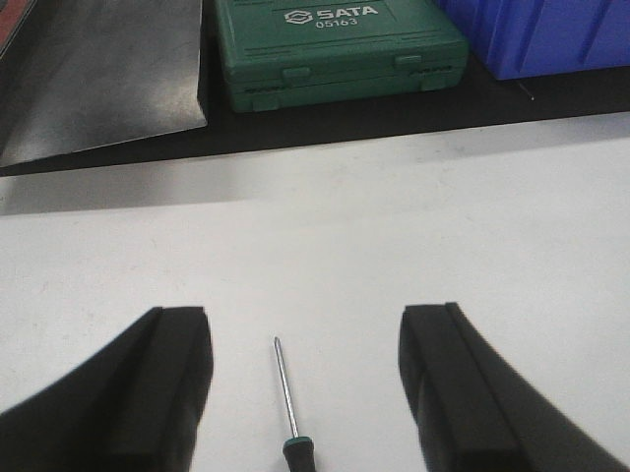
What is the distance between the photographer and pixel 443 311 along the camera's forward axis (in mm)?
106

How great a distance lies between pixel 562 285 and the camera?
0.522 metres

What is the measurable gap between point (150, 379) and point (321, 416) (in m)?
0.373

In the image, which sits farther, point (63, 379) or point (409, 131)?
point (409, 131)

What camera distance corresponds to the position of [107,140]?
1.940 ft

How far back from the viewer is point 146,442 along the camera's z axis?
0.074 m

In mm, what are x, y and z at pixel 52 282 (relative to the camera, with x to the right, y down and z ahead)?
(-275, 76, 536)

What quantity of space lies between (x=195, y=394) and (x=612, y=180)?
688mm

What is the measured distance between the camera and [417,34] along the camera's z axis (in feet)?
2.263

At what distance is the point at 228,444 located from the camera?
0.412 metres

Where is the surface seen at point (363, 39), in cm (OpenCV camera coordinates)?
(8.4, -24.4, 68.3)

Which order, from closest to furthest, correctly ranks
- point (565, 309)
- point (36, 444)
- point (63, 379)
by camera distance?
point (36, 444), point (63, 379), point (565, 309)

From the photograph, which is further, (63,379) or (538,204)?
(538,204)

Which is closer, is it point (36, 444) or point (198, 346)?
point (36, 444)

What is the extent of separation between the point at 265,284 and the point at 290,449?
7.22 inches

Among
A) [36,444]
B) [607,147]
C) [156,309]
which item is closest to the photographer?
[36,444]

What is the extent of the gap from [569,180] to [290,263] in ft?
1.258

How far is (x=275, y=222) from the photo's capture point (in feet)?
1.952

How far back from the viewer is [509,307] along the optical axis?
1.653 feet

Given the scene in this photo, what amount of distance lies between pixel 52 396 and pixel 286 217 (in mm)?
522

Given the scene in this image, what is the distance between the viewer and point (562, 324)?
0.489 m

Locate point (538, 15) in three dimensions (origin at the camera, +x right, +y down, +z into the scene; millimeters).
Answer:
(317, -268, 662)

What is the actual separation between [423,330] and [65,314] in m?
0.497
